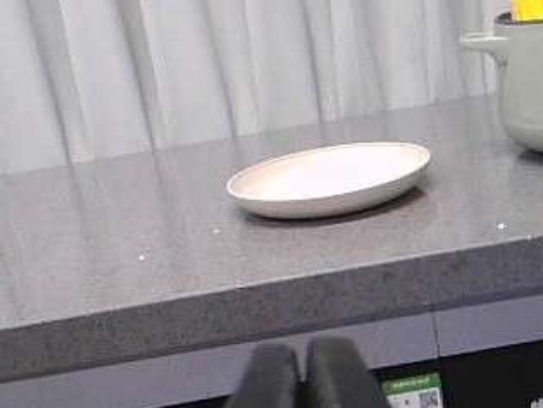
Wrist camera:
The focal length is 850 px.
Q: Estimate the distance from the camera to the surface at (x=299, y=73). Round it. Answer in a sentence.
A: From the viewpoint of this photo, the surface at (x=299, y=73) is 1.23 meters away.
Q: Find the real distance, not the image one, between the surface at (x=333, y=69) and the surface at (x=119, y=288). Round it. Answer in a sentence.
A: distance from the surface at (x=333, y=69) to the surface at (x=119, y=288) is roughly 0.65 meters
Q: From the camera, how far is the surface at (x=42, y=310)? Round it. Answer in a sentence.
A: The z-distance from the camera to the surface at (x=42, y=310) is 0.66 meters.
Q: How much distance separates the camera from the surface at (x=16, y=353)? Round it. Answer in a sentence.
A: The camera's distance to the surface at (x=16, y=353) comes out to 0.64 meters.
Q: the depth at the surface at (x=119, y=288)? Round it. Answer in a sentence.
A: The distance between the lens and the surface at (x=119, y=288) is 0.67 meters.
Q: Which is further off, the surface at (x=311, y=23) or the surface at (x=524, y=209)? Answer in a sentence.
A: Between the surface at (x=311, y=23) and the surface at (x=524, y=209), the one lying at greater depth is the surface at (x=311, y=23).
